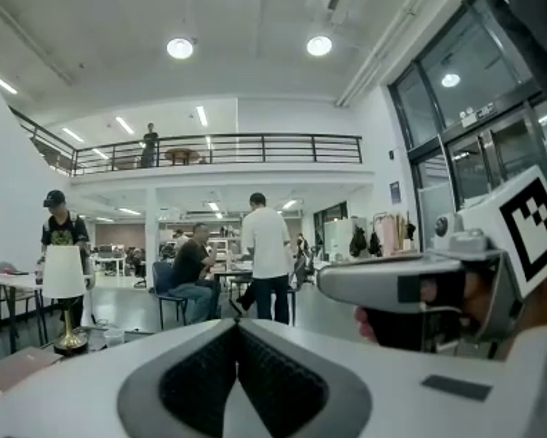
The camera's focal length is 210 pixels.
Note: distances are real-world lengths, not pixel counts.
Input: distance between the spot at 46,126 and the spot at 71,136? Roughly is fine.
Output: Approx. 74 in
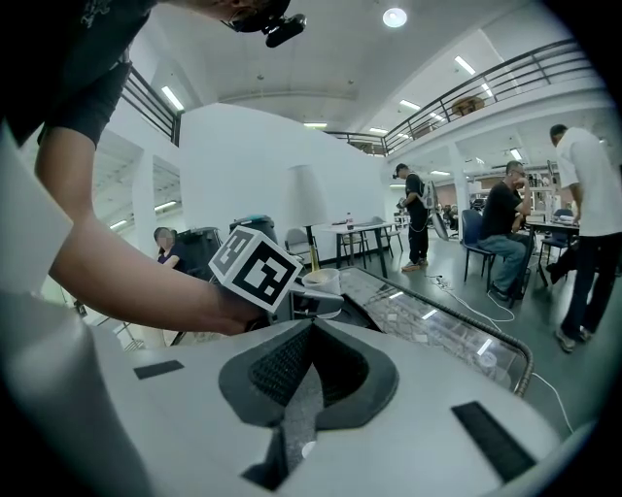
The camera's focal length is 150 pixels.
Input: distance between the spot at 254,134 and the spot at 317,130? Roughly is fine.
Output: Approx. 47 in
